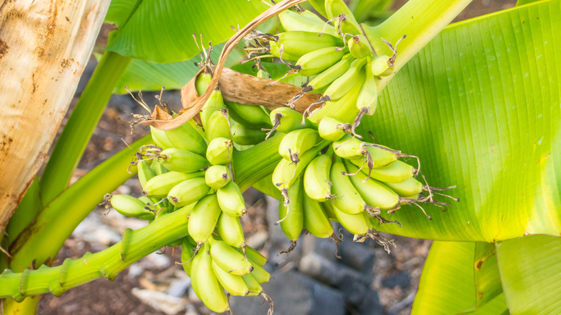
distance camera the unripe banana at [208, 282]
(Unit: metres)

0.771 metres

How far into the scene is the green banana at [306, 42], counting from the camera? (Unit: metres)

0.730 metres

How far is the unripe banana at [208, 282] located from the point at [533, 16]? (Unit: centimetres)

64.5 centimetres

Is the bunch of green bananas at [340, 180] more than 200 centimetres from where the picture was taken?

No

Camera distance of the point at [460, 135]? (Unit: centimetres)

86.5 centimetres

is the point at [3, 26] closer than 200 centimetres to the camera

Yes

